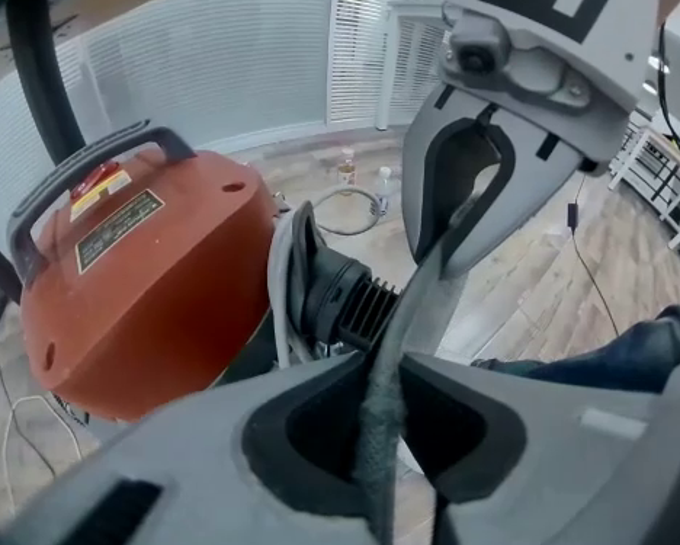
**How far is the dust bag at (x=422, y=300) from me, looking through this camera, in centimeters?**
11.0cm

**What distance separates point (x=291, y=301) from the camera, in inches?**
5.0in

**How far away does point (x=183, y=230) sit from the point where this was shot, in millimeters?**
92mm

